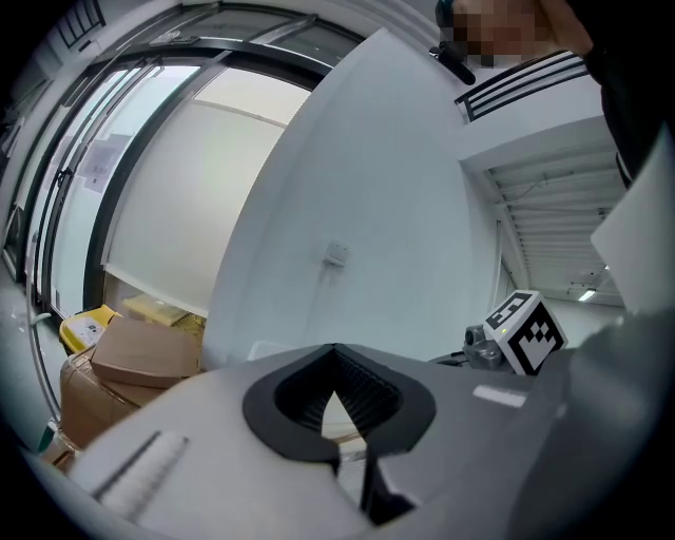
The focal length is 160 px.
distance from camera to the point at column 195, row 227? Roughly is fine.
about 673 mm
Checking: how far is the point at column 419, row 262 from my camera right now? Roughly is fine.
about 799 mm
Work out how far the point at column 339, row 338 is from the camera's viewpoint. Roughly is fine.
about 625 mm
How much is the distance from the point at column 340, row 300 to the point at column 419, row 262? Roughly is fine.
about 494 mm
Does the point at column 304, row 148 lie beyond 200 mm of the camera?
yes
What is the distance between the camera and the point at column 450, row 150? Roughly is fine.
about 972 mm
